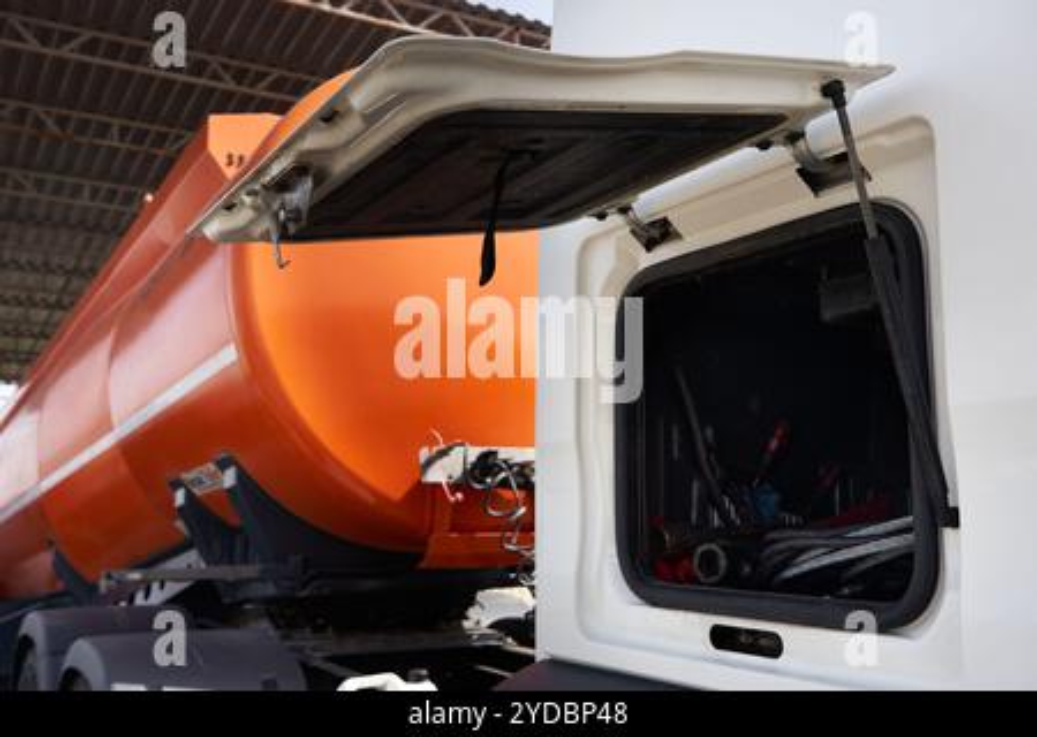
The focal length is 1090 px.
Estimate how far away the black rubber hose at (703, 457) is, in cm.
208.0
